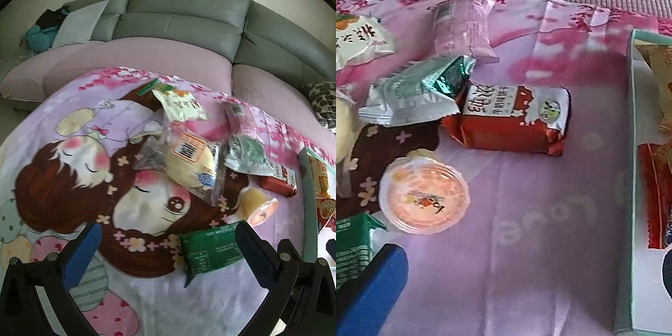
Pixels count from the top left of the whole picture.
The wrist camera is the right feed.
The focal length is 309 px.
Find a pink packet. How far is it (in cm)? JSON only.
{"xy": [462, 28], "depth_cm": 22.9}
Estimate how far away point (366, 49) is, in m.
0.239
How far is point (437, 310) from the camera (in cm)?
13.4
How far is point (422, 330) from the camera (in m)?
0.127
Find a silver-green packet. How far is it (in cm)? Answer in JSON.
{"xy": [417, 93], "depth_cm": 16.8}
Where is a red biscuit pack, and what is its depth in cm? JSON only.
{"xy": [512, 118], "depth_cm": 18.1}
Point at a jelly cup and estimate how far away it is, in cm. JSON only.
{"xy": [424, 194], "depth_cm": 15.0}
